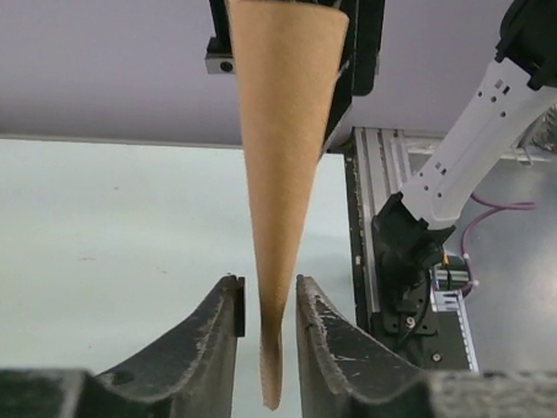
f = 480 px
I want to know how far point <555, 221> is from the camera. 30.5 in
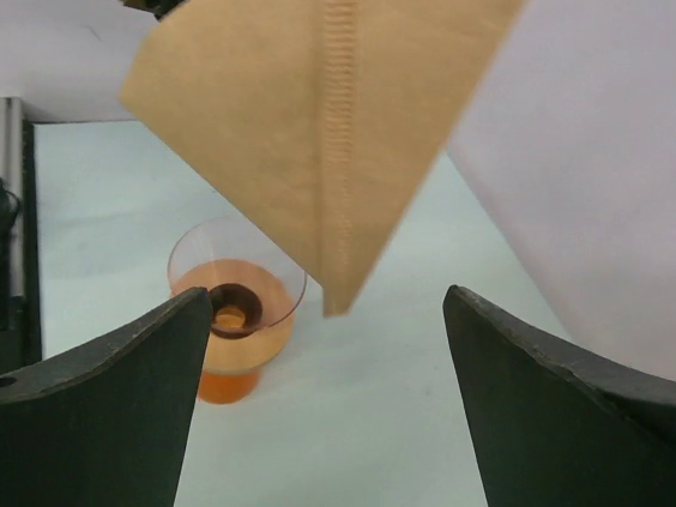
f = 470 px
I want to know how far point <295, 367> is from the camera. 22.8 in
